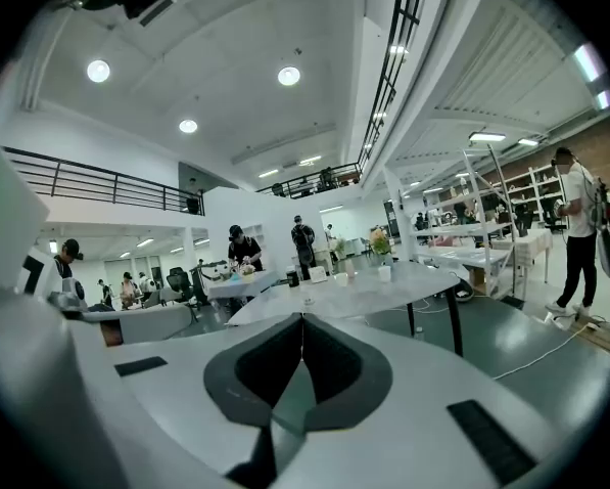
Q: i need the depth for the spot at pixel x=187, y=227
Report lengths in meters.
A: 4.102m
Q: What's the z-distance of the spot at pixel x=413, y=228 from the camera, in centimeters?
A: 302.7cm
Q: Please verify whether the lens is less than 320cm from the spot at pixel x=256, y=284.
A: yes
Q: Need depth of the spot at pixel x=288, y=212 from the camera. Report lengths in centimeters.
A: 449.0cm
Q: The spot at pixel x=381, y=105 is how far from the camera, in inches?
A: 97.5in
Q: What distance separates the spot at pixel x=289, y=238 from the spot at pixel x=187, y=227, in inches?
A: 127.8in
